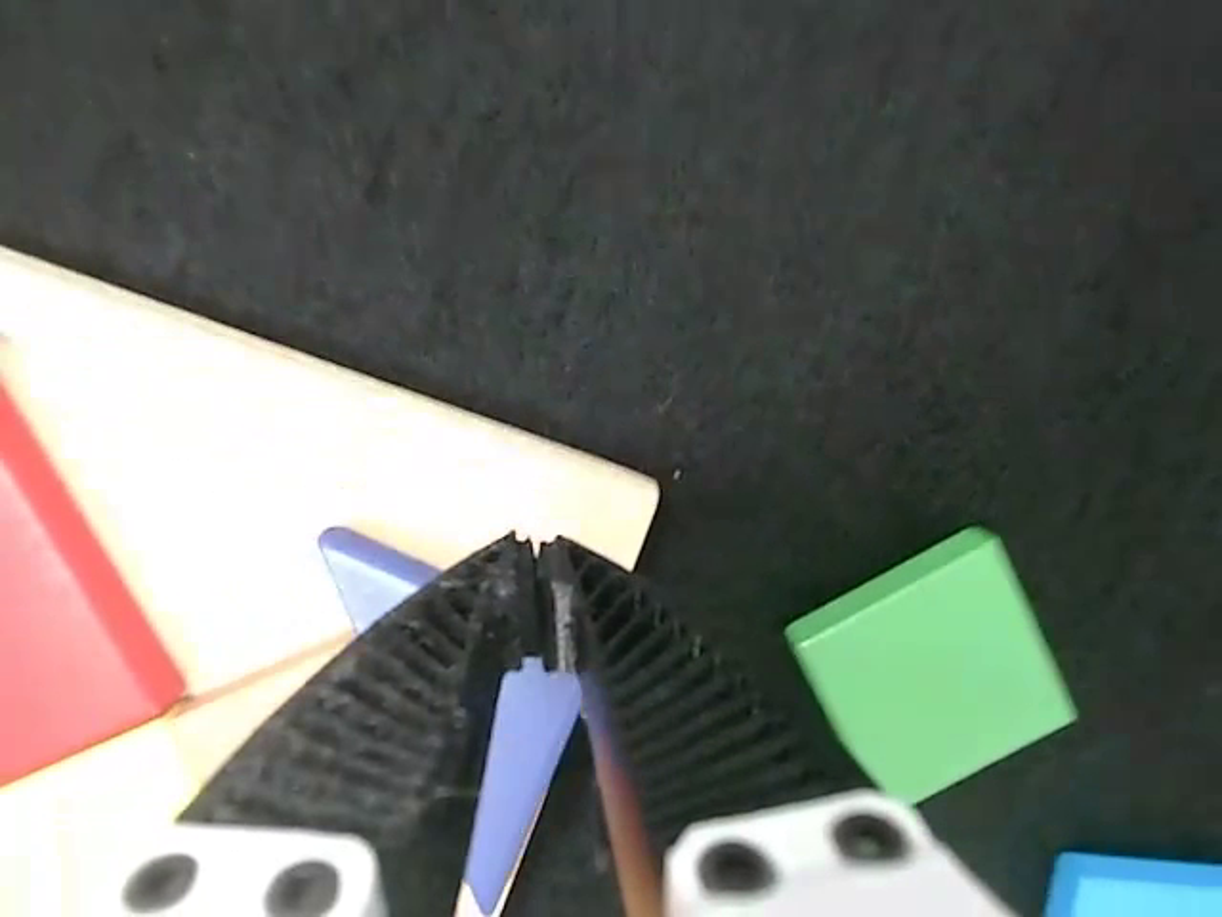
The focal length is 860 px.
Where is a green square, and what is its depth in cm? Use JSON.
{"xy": [934, 658], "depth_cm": 13.7}
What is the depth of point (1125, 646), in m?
0.15
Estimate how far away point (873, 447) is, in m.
0.14
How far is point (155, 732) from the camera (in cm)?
14.1
